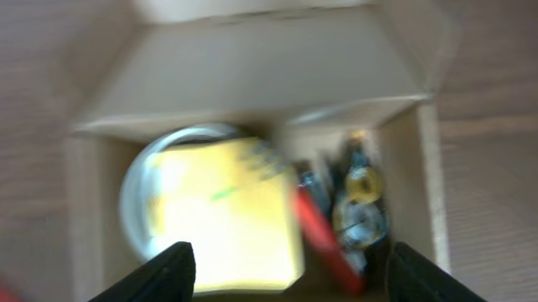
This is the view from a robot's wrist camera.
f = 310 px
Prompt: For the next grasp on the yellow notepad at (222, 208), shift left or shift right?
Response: Left.

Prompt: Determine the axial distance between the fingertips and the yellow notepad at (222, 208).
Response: Approx. 6.2 centimetres.

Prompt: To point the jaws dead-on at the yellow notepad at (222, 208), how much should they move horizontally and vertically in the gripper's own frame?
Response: 3.5 centimetres to the left / 2.7 centimetres down.

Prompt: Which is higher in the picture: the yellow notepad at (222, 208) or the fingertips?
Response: The yellow notepad at (222, 208).

